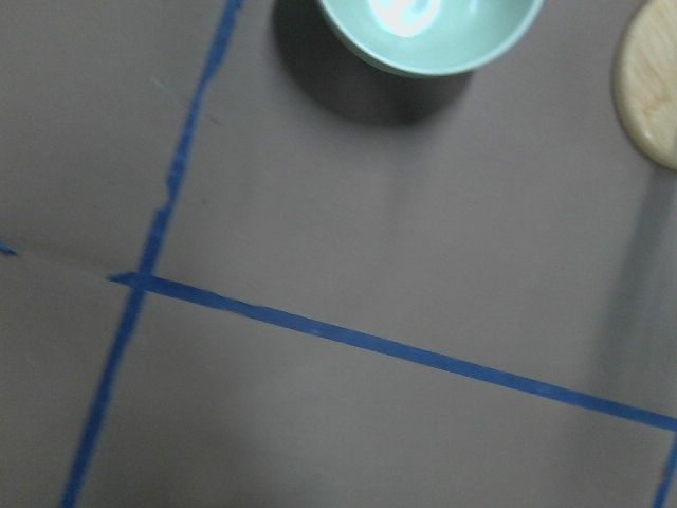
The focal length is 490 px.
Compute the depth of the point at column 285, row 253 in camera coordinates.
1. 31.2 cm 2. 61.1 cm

1.

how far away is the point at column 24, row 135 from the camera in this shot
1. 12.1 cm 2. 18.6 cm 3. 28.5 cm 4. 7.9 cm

3.

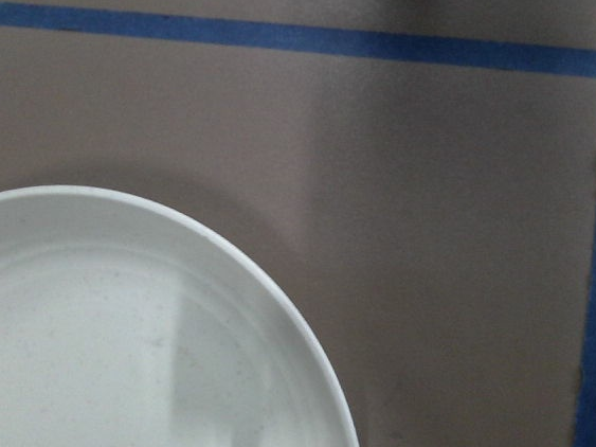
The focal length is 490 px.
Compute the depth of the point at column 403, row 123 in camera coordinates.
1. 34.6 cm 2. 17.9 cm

2.

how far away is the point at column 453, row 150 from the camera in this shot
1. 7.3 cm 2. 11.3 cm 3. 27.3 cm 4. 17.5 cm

4.

